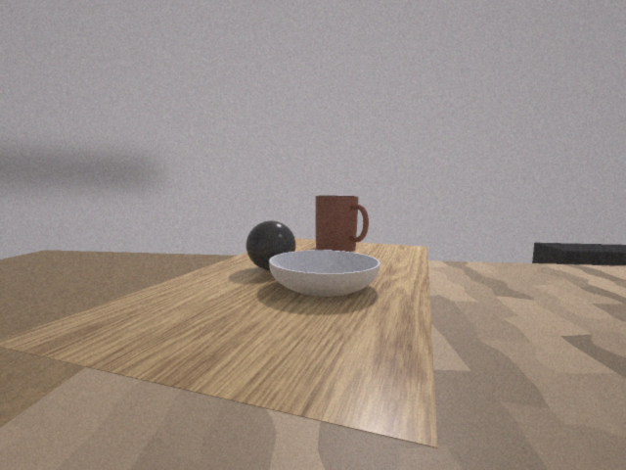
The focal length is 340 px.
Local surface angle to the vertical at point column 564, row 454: 90°
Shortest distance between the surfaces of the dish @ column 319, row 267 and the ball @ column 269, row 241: 0.3 inches
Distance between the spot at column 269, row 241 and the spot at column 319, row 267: 3.0 inches
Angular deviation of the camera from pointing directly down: 82°
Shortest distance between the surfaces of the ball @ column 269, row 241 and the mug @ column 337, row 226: 5.2 inches
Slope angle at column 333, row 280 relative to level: 80°
